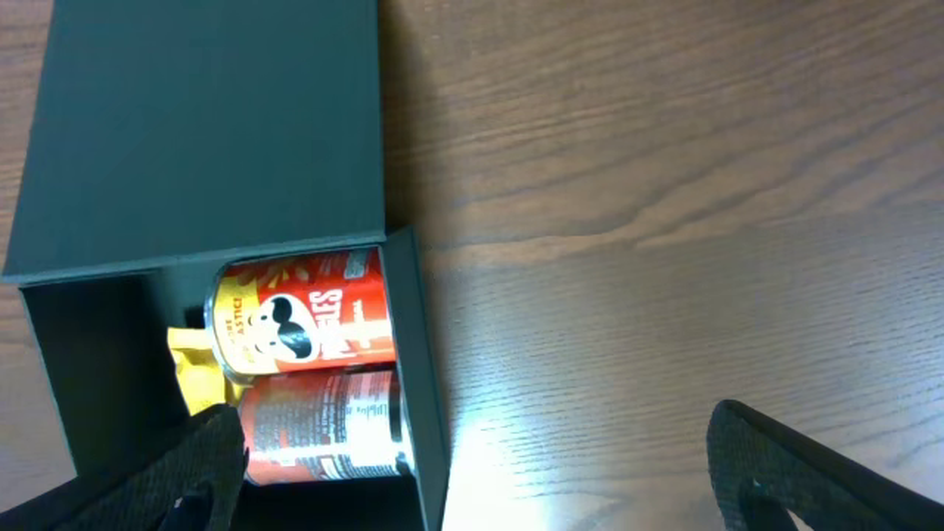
fingertips to the metal-ended can near (297, 314) under 30 cm? Answer in JSON.
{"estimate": true}
left/right + up/down from the gripper axis to the lid
(in centimetres) Answer in JSON. Positive means left and down.
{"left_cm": 13.9, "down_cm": -1.8}
What's the left-right separation from the fingertips to the yellow snack packet? (in centimetres) Answer in JSON. Use signs: + is left.
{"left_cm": 16.6}
How far back from the lens is the lid? (in centimetres) Answer in JSON.
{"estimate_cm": 25.0}
Still short of the yellow snack packet after the jaws advance 30 cm straight ahead? Answer in JSON.
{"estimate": false}
